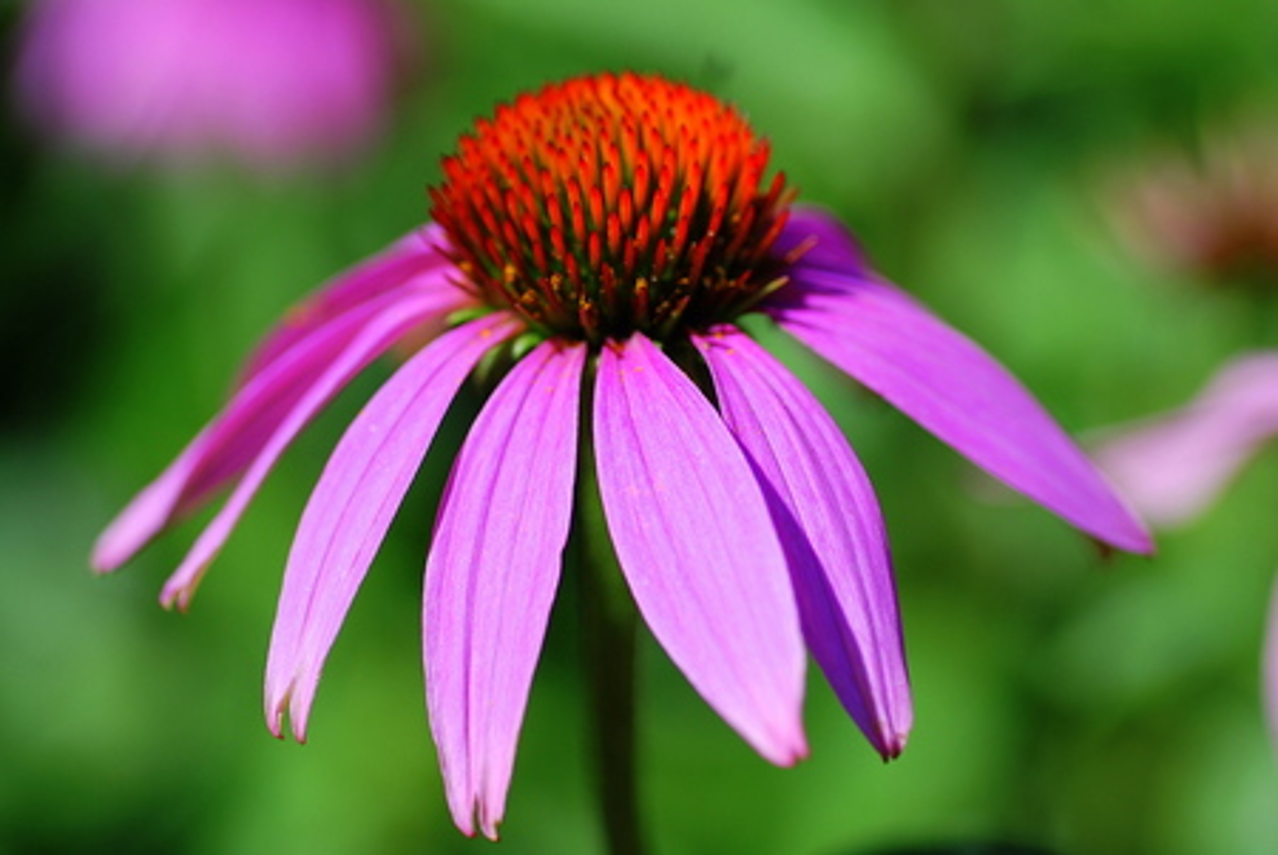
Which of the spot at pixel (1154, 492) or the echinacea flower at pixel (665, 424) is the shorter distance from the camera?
I'd say the echinacea flower at pixel (665, 424).

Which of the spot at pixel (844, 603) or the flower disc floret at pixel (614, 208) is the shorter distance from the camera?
I'd say the spot at pixel (844, 603).

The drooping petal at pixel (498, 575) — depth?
I'd estimate 235 mm.

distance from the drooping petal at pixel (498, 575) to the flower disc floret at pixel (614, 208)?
About 48 mm apart.

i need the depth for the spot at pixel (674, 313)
That's 260 mm.

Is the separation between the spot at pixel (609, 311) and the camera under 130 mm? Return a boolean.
False

